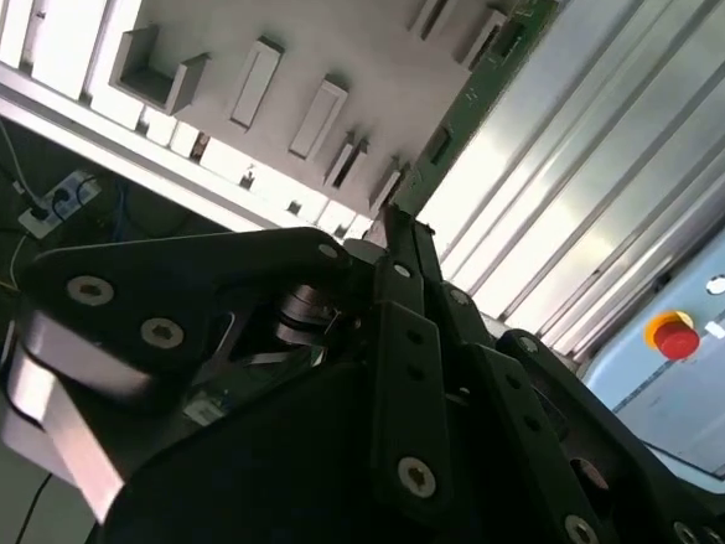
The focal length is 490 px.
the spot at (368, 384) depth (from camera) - 8.1cm
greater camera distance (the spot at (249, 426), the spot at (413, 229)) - the spot at (413, 229)
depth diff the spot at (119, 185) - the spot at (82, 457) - 114.8cm
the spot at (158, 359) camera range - 6.9cm
